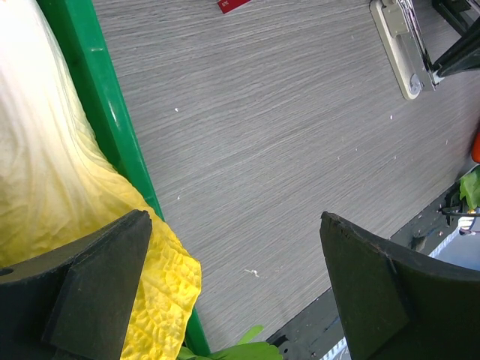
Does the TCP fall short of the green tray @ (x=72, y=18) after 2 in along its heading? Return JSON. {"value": true}
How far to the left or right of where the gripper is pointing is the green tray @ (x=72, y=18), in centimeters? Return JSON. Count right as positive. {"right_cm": -7.4}
